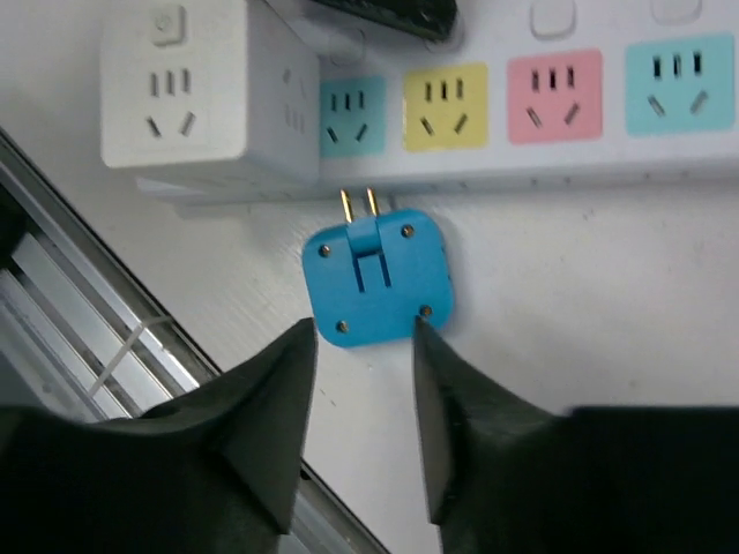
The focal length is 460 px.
camera to the square blue plastic plug near <378, 277> distance pls
(in centimetres)
20.1cm
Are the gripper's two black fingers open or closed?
Open
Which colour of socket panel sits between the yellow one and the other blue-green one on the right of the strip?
The pink socket panel is between them.
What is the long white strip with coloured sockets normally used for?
Powering several electrical devices
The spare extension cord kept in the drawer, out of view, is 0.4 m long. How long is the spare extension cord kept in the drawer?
The spare extension cord is 0.4 m long.
